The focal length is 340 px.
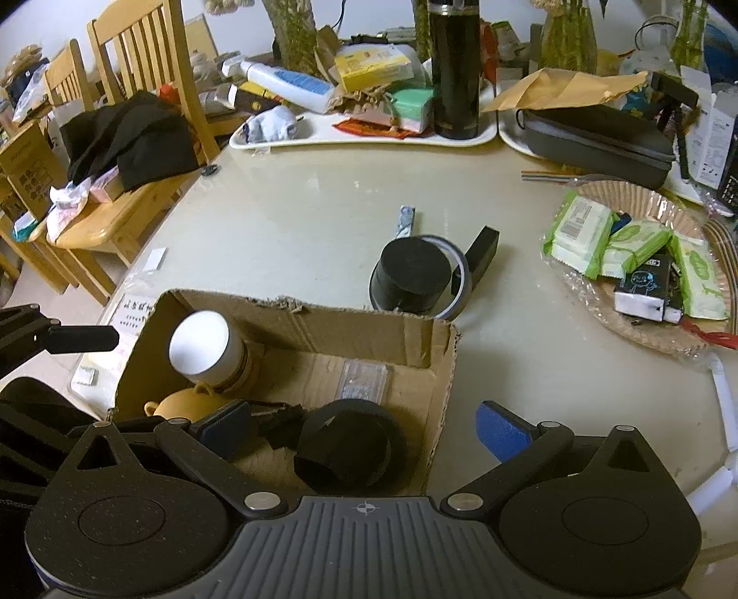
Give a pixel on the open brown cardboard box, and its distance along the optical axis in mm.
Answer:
(294, 337), 269 mm

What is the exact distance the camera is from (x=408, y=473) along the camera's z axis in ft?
0.716

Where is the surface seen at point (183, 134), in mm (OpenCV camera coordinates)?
(-417, -430, 635)

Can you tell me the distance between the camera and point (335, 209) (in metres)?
0.388

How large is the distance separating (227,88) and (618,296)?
67.2 cm

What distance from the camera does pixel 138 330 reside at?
342mm

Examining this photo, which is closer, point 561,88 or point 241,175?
point 561,88

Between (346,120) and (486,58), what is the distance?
1.536 feet

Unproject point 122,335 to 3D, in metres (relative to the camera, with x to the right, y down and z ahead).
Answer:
(-0.290, 0.018, 0.341)

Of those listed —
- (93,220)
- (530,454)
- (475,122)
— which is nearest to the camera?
(530,454)

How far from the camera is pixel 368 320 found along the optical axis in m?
0.226

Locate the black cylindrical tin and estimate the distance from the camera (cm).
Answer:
(413, 276), 25.8 cm

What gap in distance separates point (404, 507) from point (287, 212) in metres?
0.393

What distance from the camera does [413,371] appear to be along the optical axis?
26.3cm

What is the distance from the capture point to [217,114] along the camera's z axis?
82.8 cm

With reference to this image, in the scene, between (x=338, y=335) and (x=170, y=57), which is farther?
(x=170, y=57)

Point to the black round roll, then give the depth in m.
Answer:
(350, 443), 0.201 m

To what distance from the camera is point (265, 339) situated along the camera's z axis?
28.7 centimetres

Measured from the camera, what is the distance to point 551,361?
0.253 m

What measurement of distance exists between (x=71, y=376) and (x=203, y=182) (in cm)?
35.6

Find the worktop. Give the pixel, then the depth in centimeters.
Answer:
[300,220], 38.7 centimeters
